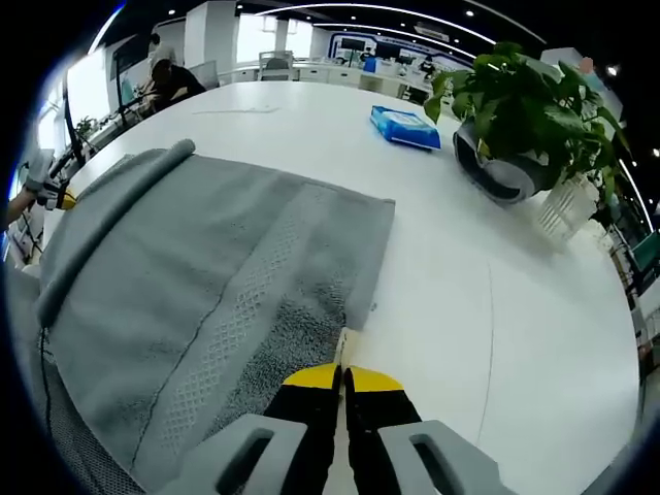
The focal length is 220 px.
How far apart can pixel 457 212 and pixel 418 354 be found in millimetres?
183

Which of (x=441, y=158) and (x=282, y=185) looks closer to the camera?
(x=282, y=185)

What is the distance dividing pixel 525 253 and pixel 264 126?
1.552ft

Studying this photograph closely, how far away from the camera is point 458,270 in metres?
0.177

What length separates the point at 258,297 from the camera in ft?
0.434

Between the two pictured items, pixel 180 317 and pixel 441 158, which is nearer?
pixel 180 317

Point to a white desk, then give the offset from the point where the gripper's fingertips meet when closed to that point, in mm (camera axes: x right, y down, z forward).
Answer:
(516, 309), offset (161, -9, 30)

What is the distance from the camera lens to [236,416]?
0.087 metres

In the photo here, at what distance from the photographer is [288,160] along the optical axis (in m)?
0.252

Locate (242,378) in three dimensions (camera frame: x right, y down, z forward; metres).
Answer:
(-0.055, 0.066, 0.101)

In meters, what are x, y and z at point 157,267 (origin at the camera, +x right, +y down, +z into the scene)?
(-0.149, 0.004, 0.132)

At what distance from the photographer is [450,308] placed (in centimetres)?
15.2

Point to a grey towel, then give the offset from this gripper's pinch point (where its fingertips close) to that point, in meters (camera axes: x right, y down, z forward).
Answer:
[207,290], offset (-0.103, -0.036, 0.003)

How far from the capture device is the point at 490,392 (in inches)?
4.39

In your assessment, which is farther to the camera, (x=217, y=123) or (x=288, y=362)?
(x=217, y=123)

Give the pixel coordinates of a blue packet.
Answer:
(405,126)

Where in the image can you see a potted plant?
(512, 133)

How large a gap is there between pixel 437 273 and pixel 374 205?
8.8 cm

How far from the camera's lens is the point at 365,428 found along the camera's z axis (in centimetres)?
5.6

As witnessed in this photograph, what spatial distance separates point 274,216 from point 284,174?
0.222 ft

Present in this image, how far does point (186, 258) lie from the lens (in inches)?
5.60
